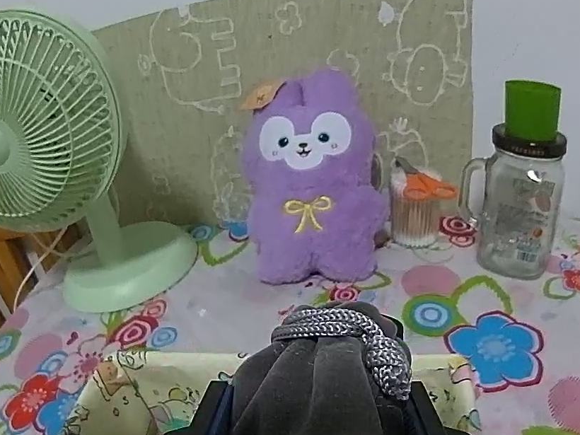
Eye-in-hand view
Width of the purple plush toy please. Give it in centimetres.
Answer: 11.9
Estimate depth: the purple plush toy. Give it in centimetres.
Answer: 39.9
